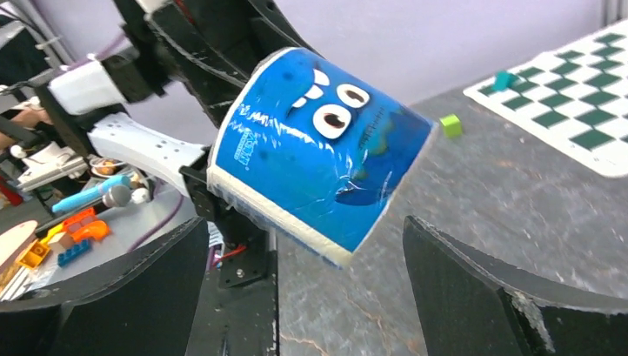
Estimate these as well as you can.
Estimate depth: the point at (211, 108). 28.9cm
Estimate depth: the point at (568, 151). 47.9cm
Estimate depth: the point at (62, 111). 53.4cm
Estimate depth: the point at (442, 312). 10.8cm
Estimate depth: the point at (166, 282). 10.4cm
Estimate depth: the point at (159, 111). 77.7cm
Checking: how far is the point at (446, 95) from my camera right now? 71.7cm
